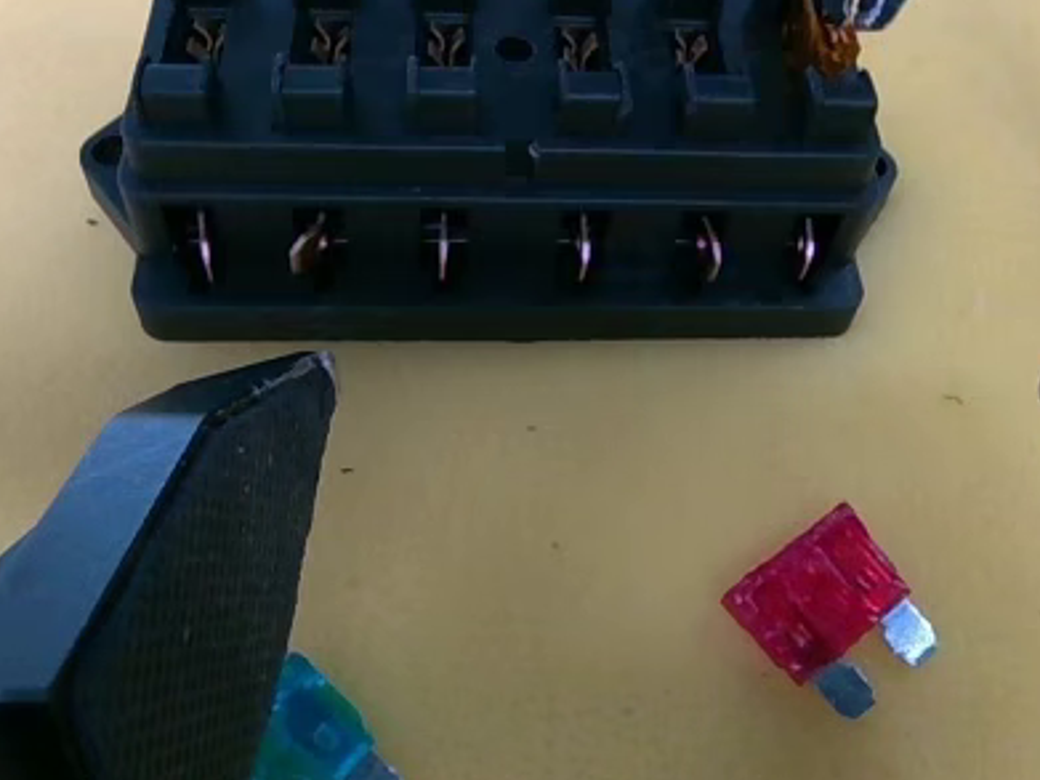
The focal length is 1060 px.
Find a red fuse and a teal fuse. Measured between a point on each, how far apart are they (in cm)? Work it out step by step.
Red fuse: at (831, 586), depth ≈ 12.2 cm
Teal fuse: at (315, 752), depth ≈ 10.9 cm
Difference across the image ≈ 5.8 cm
Depth difference = 12.2 - 10.9 = 1.3 cm
Total distance = √(difference across the image² + depth difference²) = √(5.8² + 1.3²) = 5.9 cm
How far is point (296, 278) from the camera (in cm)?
13.9
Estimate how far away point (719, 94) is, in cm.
12.7
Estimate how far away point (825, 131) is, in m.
0.129
